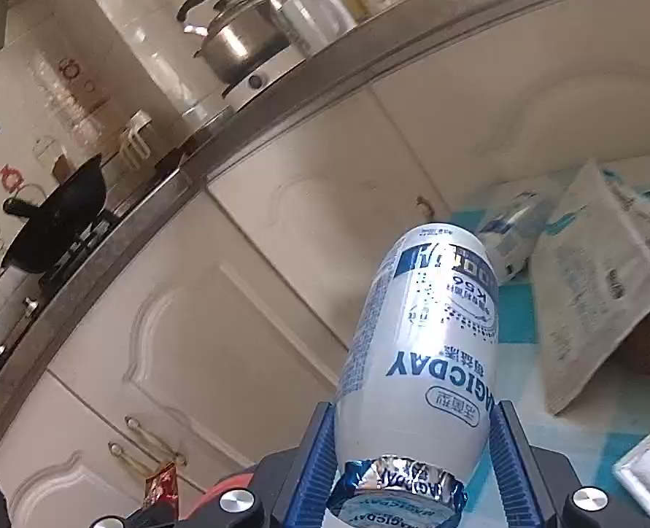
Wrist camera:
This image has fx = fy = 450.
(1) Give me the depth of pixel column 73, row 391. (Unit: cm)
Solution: Roughly 60.3 cm.
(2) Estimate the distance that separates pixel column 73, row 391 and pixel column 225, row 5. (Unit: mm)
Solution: Just about 770 mm.
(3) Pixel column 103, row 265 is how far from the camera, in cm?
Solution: The depth is 64.4 cm.
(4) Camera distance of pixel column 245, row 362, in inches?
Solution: Depth: 31.5 in.
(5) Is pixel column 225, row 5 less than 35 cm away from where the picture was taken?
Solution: no
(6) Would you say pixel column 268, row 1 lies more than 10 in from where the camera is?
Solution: yes
